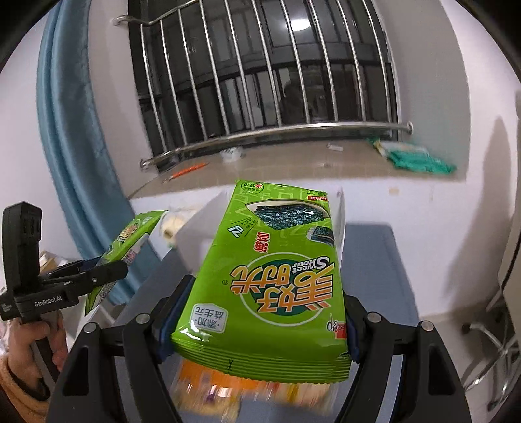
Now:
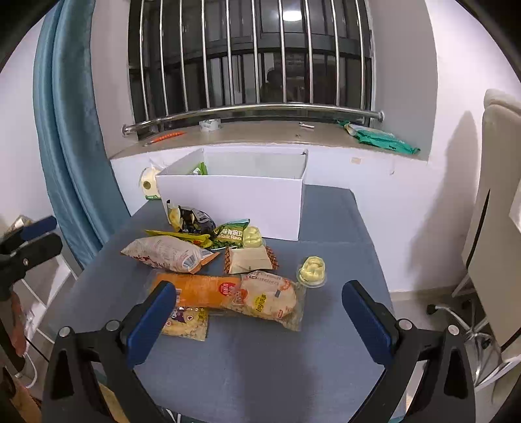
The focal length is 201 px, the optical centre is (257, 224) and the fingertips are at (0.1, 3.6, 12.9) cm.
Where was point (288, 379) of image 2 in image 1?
out of view
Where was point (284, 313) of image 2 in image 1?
[317, 397]
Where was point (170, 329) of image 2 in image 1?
[202, 411]
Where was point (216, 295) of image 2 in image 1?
[248, 382]
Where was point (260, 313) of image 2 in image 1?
[292, 400]
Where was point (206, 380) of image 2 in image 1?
out of view
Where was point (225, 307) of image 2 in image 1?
[258, 394]
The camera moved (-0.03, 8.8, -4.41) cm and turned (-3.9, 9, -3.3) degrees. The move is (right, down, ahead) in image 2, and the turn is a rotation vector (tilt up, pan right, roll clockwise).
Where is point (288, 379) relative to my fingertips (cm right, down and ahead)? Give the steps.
Match in image 1: out of view, so can't triangulate
Estimated depth ≈ 17.2 cm
Right of the camera ≈ 3.5 cm
Down from the camera ≈ 17.3 cm
From the fingertips = (right, down, depth) - fingertips = (3.5, 17.3, 17.2) - (0.1, 3.6, 12.9) = (3.4, 13.7, 4.3) cm
Would closing now pinch that exact spot? no
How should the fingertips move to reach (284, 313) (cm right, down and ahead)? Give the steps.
Match in image 1: (317, 397)
Lens distortion: too large to triangulate
Estimated depth ≈ 23.2 cm
Right of the camera ≈ 3.3 cm
Down from the camera ≈ 11.1 cm
From the fingertips = (right, down, depth) - fingertips = (3.3, 11.1, 23.2) - (0.1, 3.6, 12.9) = (3.2, 7.5, 10.3) cm
Would closing now pinch that exact spot? no
